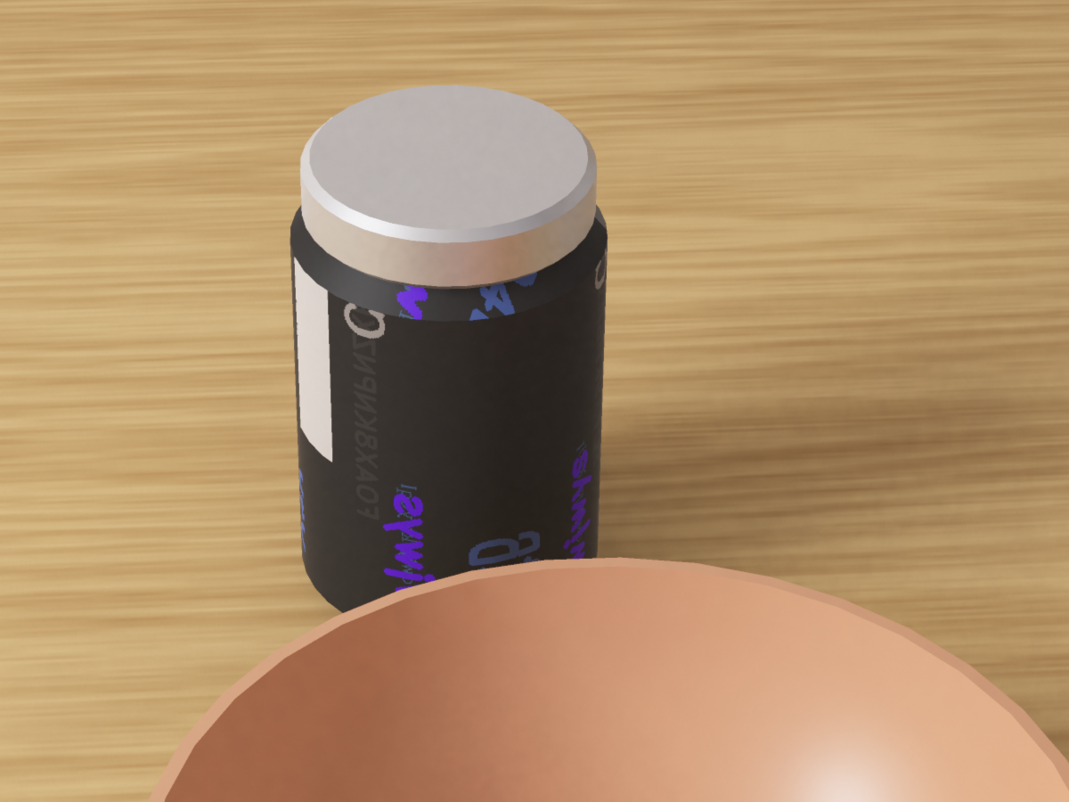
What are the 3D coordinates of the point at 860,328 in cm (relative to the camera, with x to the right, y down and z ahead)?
(8.7, -1.9, 82.9)

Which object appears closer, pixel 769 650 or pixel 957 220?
pixel 769 650

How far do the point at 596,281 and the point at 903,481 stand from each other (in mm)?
131

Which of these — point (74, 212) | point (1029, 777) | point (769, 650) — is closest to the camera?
point (1029, 777)

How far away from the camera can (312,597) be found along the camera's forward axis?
734 millimetres

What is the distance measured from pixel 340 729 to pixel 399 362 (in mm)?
82

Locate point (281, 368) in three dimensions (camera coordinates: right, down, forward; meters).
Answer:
(-0.066, -0.008, 0.810)

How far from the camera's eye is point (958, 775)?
0.63 m

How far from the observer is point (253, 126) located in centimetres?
91.1

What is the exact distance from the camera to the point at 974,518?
76.2 cm

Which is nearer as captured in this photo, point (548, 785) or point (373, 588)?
point (548, 785)

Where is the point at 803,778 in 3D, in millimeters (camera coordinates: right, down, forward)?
(56, 79, 649)

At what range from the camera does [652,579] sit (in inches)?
25.76

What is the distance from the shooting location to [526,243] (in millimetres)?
658

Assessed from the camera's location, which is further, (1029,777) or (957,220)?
(957,220)

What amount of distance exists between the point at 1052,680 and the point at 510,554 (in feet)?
0.42

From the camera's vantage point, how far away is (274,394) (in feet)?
2.63

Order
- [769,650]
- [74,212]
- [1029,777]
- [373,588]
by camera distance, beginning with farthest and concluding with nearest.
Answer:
[74,212], [373,588], [769,650], [1029,777]

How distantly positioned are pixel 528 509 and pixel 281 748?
9.6 cm

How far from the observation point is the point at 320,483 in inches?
27.75

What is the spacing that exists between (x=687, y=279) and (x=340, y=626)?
0.785ft

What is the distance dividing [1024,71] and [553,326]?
319mm

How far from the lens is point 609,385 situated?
0.81 meters
